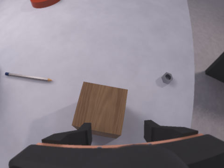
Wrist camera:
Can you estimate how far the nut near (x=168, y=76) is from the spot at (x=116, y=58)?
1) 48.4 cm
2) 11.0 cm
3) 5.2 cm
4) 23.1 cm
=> 2
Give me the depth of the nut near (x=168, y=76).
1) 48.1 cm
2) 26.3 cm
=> 2
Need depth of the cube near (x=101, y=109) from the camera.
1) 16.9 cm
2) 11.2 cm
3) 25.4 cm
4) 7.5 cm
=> 1
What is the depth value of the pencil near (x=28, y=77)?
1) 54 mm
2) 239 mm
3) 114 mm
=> 2
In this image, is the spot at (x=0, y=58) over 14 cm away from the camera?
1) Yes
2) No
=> 1
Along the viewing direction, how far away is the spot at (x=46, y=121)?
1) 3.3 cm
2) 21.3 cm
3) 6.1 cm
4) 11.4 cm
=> 2
